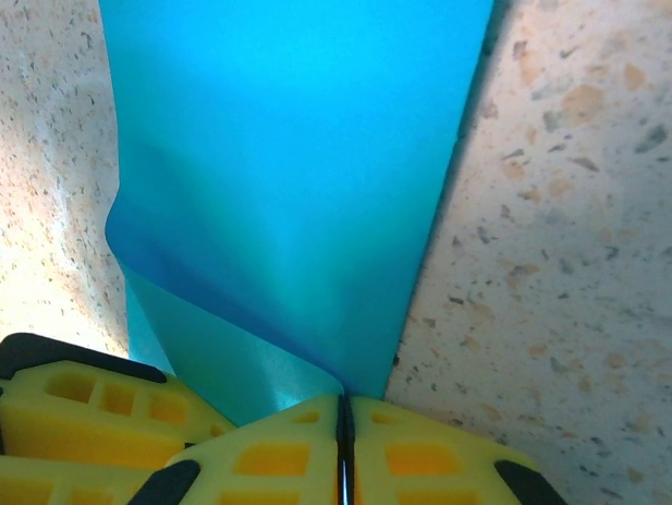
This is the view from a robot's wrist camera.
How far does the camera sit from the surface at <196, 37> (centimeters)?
The camera is 8.8 centimeters from the surface at <196, 37>.

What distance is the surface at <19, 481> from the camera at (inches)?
The depth is 3.0 inches.

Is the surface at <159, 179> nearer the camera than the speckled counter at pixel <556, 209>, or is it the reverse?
The speckled counter at pixel <556, 209> is nearer.

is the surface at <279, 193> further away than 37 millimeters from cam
Yes.

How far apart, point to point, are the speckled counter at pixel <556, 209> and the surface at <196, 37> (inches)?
Somewhere around 3.0 inches.

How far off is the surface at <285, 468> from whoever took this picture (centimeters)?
Roughly 7.0 centimeters.

